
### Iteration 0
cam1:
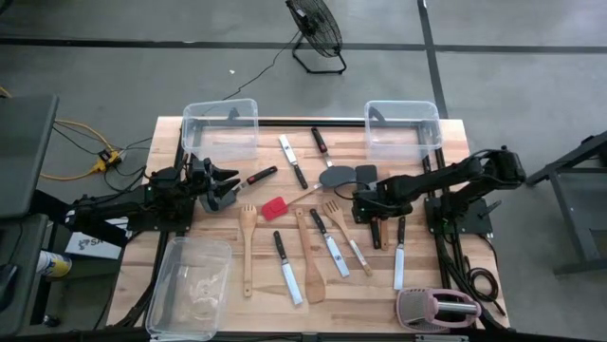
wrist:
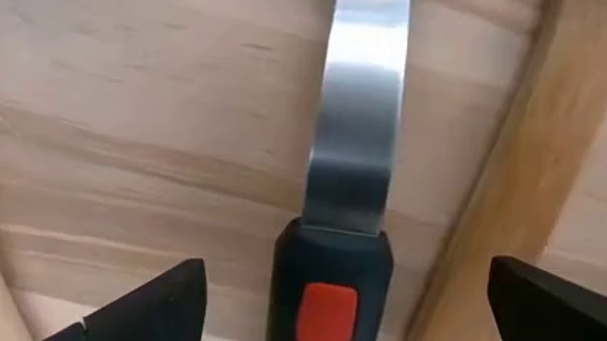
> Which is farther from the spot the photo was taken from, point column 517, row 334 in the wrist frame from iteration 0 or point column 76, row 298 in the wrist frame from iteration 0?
point column 76, row 298 in the wrist frame from iteration 0

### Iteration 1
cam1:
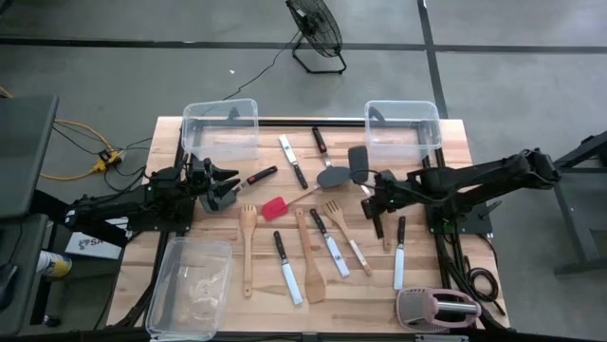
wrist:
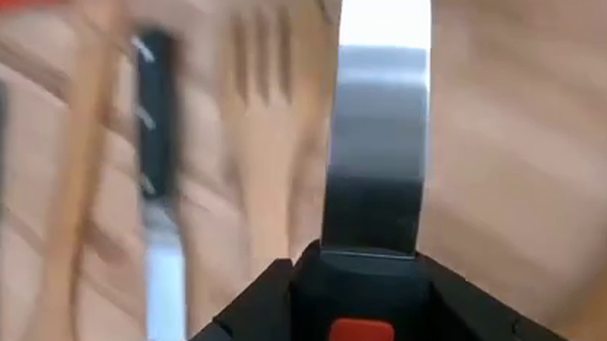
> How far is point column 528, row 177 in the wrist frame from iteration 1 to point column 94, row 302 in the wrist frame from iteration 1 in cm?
roughly 26.1 centimeters
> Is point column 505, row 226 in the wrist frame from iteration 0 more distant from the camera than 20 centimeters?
no
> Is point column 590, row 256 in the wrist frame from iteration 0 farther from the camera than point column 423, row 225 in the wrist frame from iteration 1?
no
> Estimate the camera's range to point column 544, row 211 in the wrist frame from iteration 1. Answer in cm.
roughly 19.4 centimeters
